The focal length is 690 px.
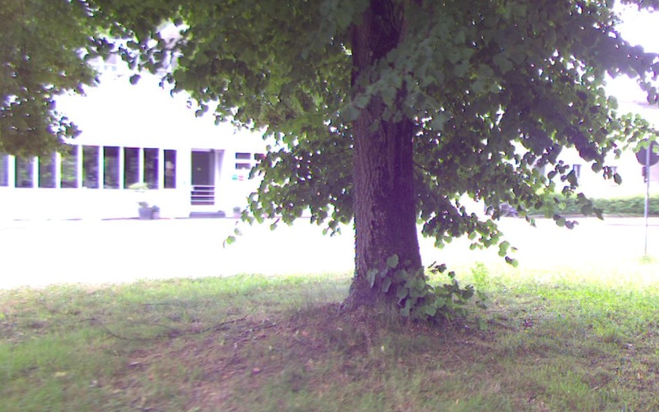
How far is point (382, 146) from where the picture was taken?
663cm

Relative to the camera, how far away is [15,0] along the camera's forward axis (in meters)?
7.73

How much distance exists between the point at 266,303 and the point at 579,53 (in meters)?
5.03

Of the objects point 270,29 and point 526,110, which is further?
point 270,29

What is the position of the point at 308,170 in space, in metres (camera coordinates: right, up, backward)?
(-0.21, 0.38, -7.89)

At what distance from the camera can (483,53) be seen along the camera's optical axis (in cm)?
530

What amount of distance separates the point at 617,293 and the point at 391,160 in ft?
14.8

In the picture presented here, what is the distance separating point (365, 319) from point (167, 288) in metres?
4.09

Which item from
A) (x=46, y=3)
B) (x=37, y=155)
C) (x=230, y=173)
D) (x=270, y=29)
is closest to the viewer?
(x=270, y=29)

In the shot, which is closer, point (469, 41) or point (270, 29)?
point (469, 41)

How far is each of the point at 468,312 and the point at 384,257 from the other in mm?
1250

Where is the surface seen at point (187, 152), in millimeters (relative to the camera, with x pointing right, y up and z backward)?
(-5372, 1994, -28901)

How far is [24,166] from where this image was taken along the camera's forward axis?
26.7 ft

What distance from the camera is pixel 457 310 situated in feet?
21.3

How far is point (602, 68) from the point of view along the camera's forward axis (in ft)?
13.7

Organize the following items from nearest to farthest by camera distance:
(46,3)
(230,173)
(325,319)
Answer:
(325,319), (46,3), (230,173)

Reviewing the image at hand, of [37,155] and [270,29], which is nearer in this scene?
[270,29]

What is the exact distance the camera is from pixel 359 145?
21.8 ft

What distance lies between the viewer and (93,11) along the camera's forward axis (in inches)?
286

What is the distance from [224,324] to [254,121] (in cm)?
468

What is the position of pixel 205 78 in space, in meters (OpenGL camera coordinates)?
(-1.21, 1.24, -7.42)

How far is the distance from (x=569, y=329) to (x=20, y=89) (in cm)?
612

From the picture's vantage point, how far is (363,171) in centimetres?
664
